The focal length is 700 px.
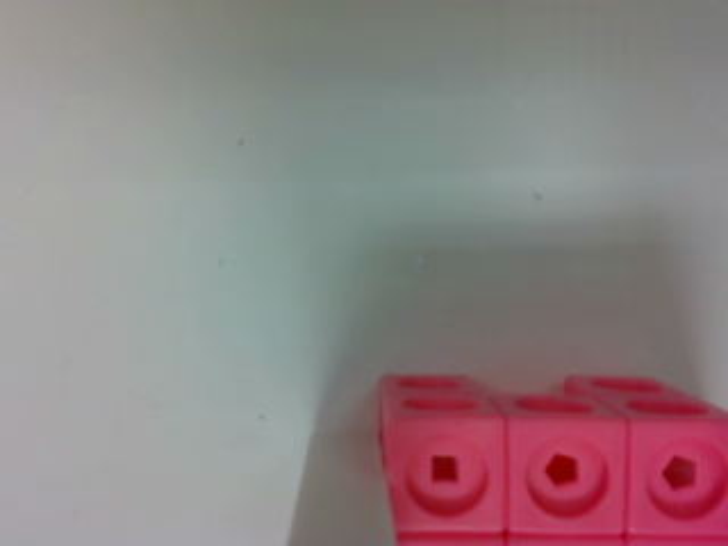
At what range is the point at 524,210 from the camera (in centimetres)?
15.1

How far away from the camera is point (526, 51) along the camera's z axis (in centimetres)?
14.9

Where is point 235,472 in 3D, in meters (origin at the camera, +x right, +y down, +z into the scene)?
(-0.028, 0.043, 0.149)

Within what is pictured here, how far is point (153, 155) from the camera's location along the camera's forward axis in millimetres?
146

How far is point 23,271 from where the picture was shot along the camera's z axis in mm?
145

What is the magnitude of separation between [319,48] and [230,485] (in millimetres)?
94

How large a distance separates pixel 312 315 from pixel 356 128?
0.04m

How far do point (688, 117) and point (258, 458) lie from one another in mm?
118

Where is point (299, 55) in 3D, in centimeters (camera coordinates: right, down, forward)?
(-1.4, -4.5, 14.7)

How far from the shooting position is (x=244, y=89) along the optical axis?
146 mm

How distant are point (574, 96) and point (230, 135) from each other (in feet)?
0.24

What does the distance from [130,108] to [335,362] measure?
6.8 centimetres

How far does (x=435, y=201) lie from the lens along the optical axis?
0.15m

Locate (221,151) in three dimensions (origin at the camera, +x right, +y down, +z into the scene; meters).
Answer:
(-0.030, -0.025, 0.147)

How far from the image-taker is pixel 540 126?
0.493ft

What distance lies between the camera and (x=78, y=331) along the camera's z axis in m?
0.15

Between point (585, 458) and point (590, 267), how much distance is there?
51 millimetres

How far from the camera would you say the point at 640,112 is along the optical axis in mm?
151
